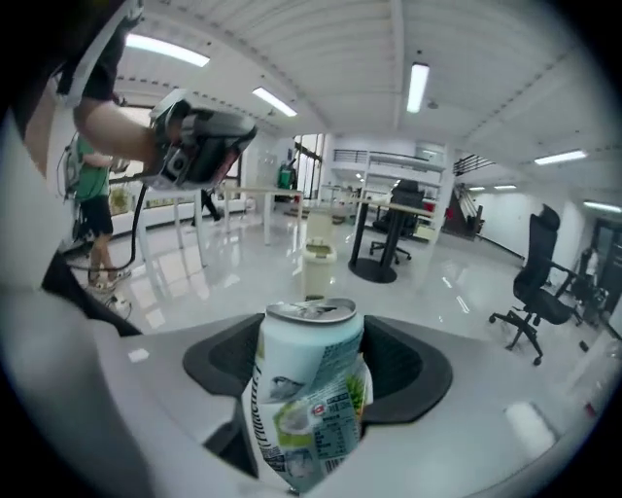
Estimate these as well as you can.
Where in the image do you see any bin, and how far from the camera (in m)?
column 317, row 267, 0.88 m
